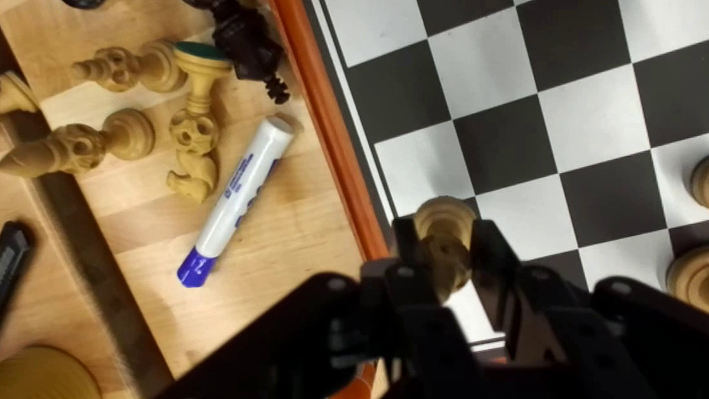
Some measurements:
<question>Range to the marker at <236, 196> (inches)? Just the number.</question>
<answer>10.6</answer>
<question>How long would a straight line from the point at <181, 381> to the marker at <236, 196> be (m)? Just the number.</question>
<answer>0.189</answer>
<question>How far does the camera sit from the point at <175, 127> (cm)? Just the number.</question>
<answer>25.6</answer>
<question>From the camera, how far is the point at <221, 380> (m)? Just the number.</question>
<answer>0.087</answer>
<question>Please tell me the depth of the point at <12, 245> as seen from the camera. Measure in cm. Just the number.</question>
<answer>31.9</answer>
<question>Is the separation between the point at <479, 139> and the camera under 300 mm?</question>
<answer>yes</answer>
